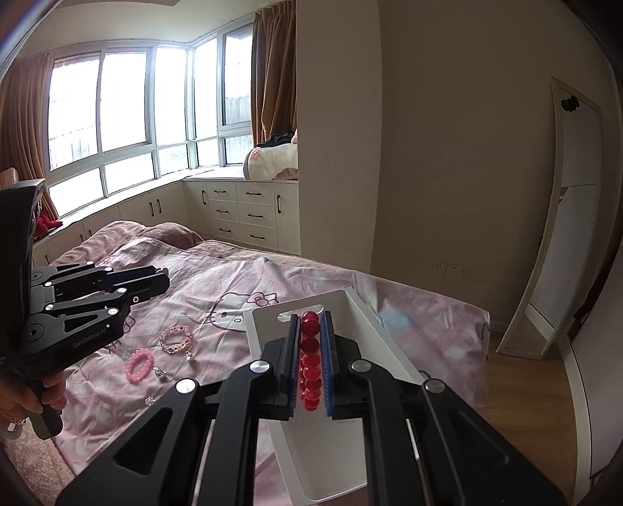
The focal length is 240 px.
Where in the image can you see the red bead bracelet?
(310, 362)

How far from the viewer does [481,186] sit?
808mm

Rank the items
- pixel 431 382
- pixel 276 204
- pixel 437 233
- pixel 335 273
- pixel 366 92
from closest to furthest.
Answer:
pixel 431 382 < pixel 335 273 < pixel 366 92 < pixel 437 233 < pixel 276 204

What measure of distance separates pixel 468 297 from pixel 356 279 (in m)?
0.906

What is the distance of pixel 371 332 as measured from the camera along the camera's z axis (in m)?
0.322

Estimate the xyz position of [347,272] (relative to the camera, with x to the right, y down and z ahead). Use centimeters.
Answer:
(8.7, 3.2, 56.8)

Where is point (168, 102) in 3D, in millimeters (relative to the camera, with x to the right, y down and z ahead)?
(-1679, -1839, 1993)

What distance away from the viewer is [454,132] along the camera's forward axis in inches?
29.93

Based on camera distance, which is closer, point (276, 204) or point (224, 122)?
point (276, 204)

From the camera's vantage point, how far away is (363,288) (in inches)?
20.73

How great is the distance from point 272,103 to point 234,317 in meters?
1.836

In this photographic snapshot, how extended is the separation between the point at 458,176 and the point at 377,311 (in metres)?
0.769

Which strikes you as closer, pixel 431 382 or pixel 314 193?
pixel 431 382

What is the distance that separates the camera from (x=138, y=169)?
6.502 feet

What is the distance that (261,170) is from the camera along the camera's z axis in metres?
1.492

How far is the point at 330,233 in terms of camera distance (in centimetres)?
113.8

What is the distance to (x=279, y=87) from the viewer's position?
1.561 metres

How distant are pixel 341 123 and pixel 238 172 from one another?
1.273 m

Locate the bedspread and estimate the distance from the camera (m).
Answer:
(218,284), 0.576 m
